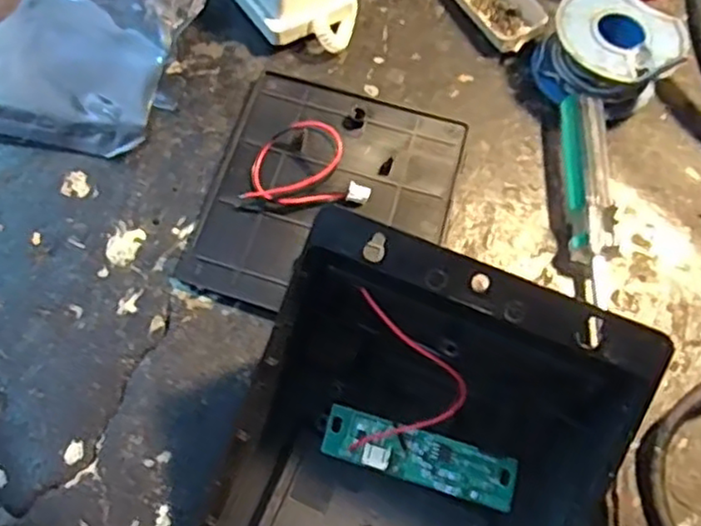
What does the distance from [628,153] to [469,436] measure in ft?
0.492

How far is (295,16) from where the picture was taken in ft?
0.966

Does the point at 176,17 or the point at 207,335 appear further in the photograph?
the point at 176,17

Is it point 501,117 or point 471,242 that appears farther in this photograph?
point 501,117

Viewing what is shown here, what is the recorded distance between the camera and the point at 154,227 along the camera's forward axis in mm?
260

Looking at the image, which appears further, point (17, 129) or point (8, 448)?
point (17, 129)

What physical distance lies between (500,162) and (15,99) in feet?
0.691

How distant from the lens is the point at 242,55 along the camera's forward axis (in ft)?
0.992

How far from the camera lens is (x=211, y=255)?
0.845ft

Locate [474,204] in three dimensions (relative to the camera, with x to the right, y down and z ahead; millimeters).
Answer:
(49, -24, 280)

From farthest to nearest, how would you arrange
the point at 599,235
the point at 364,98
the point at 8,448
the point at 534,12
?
the point at 534,12, the point at 364,98, the point at 599,235, the point at 8,448

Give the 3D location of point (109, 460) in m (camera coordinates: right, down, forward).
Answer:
(-0.083, 0.068, 0.223)

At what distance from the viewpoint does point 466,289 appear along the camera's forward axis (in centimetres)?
18.6

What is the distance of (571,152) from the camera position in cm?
28.2

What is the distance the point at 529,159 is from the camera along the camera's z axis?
29.4 centimetres

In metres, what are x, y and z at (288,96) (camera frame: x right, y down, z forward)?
(-0.028, -0.073, 0.286)

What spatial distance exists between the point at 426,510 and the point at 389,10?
0.736 feet

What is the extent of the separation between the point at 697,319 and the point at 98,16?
273 millimetres

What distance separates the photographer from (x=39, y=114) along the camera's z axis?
0.869 feet

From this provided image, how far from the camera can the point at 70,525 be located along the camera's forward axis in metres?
0.215

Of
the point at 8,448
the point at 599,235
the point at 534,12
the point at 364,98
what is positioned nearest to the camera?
the point at 8,448

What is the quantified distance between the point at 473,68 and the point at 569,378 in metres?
0.165
